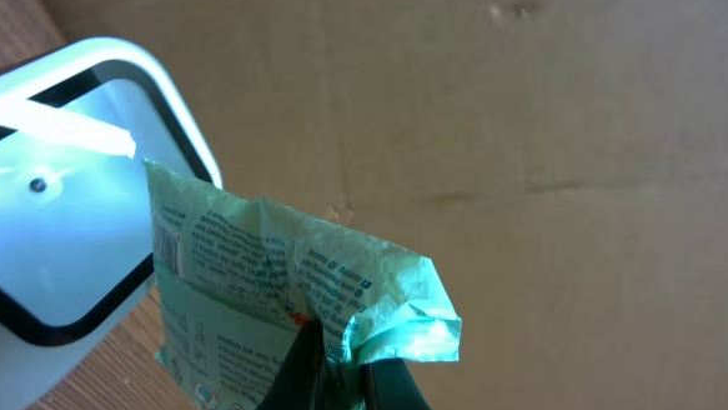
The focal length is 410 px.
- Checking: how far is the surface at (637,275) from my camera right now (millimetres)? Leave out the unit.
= 265
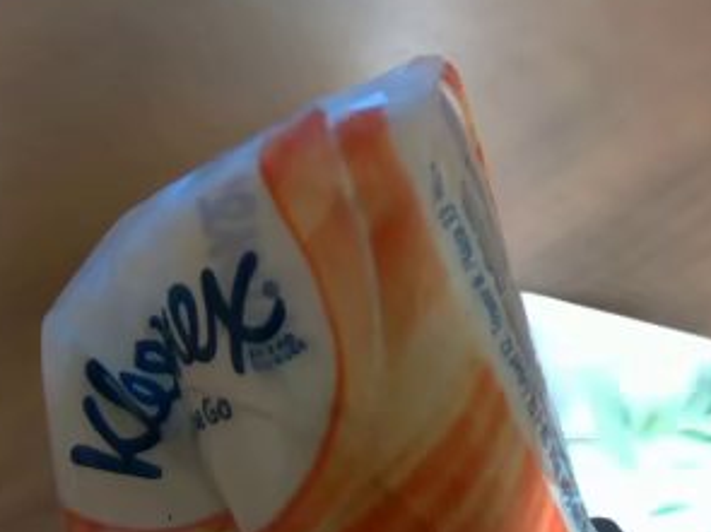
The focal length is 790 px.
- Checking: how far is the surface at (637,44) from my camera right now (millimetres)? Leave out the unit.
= 207
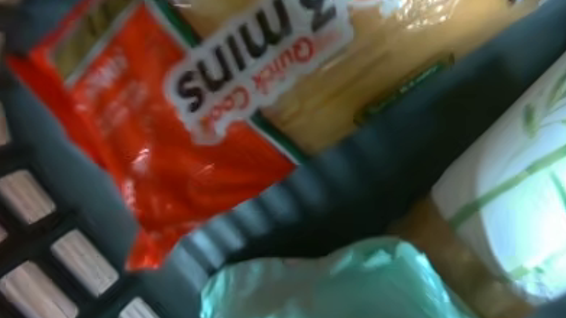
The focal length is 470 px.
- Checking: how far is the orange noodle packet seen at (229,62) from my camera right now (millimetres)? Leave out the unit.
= 132
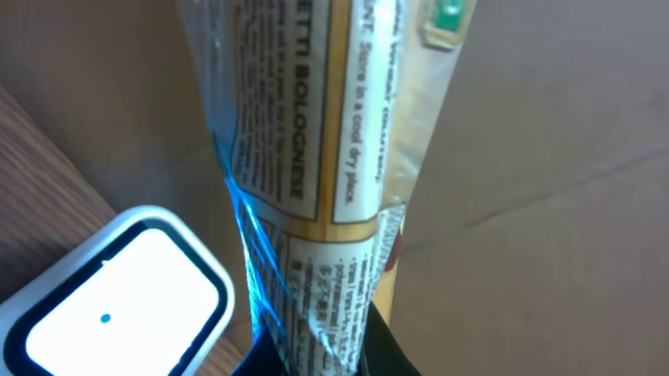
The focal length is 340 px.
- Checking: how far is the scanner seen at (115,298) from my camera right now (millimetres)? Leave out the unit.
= 160
